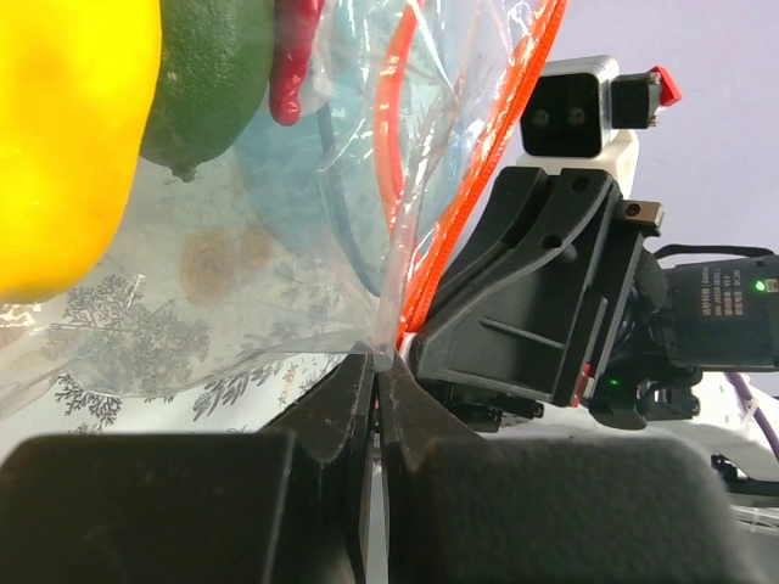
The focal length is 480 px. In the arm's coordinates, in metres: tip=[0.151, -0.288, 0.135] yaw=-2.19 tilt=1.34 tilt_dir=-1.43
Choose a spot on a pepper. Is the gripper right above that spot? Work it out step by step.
Pepper: pixel (79, 61)
Where the gripper would land: (96, 328)
Gap right in the picture: about -0.080 m
Gap up in the picture: about 0.064 m
Picture right, in the arm's axes = (cos(yaw), sin(yaw)) = (cos(-2.19), sin(-2.19)) = (-0.580, -0.814)
Picture up, in the arm's axes = (-sin(yaw), cos(yaw)) = (0.814, -0.580)
Move = gap right * picture right + gap up * picture up = -0.080 * (-0.580, -0.814) + 0.064 * (0.814, -0.580) = (0.098, 0.028) m
New position = tip + move = (0.151, -0.288) + (0.098, 0.028) = (0.249, -0.260) m
Distance to move = sqrt(0.098^2 + 0.028^2) = 0.102 m
Lined up (within 0.02 m)? 0.102 >= 0.02, so no
